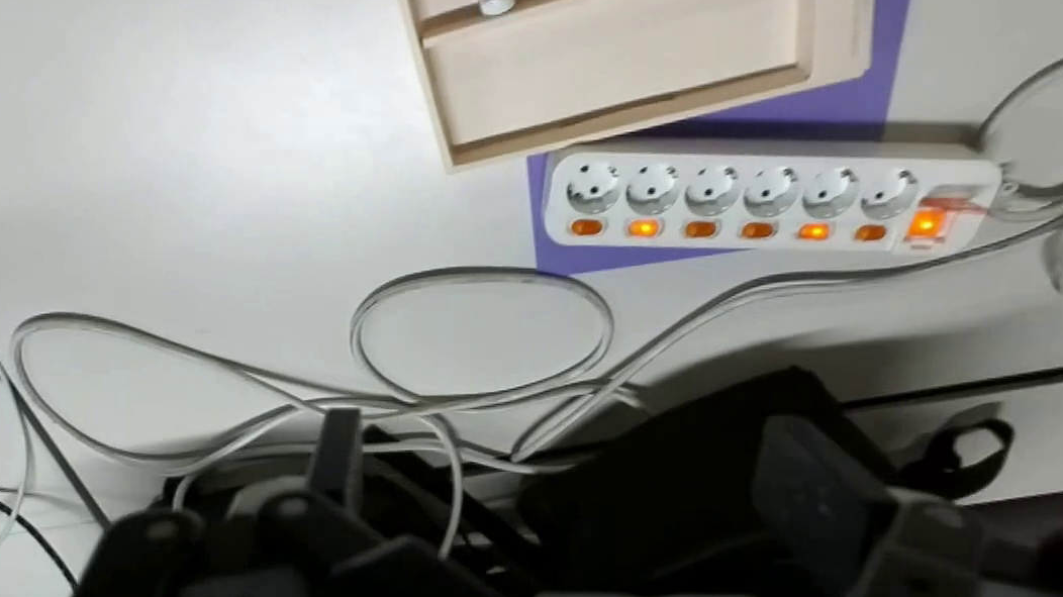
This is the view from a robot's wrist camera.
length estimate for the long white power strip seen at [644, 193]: 32.0 centimetres
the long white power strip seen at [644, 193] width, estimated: 7.9 centimetres
